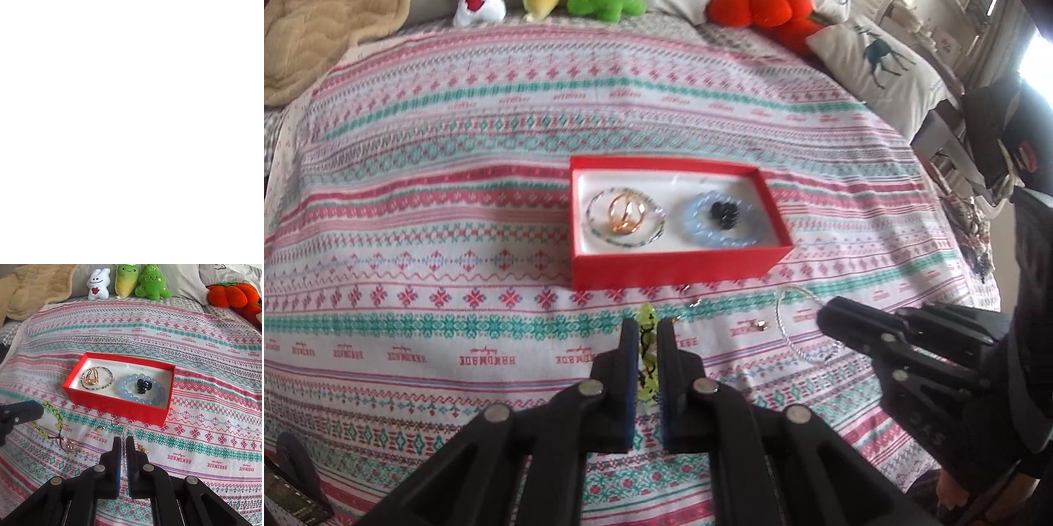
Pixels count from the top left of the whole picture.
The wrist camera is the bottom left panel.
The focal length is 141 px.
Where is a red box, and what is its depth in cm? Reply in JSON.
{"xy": [114, 404], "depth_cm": 21.7}
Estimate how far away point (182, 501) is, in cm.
6.1
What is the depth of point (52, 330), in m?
0.439
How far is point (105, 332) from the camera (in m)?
0.374
